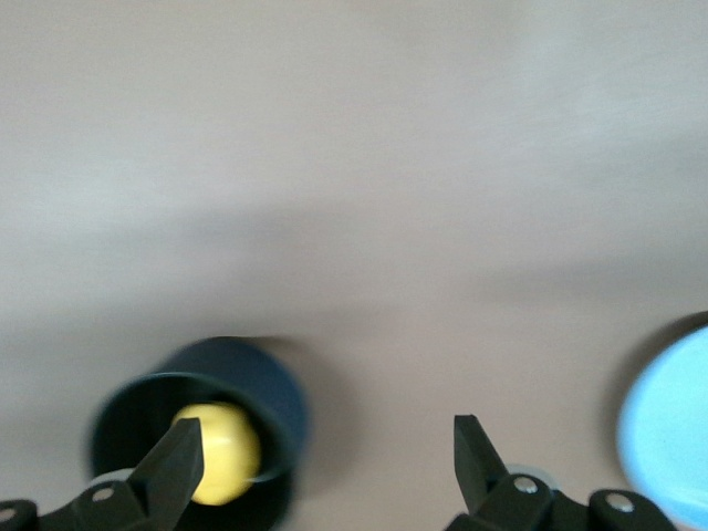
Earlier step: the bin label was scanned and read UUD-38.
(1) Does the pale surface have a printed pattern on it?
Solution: No, it looks plain, with only soft, blurry patches of light and shade.
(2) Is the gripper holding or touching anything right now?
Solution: Nothing is held between the two fingers, though the left one overlaps the yellow object in view, and it's not clear whether they touch.
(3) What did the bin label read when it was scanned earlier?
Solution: The bin label read UUD-38.
(4) distance camera the point at pixel (238, 371)
I need it in centimetres.
Solution: approximately 33.5 centimetres
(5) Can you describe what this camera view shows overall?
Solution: Two dark gripper fingers reach in from the bottom edge over a plain, pale surface. Near the left finger is a dark blue, cup-like container with a yellow rounded object at its opening. A bright light-blue round object is partly visible at the right edge.
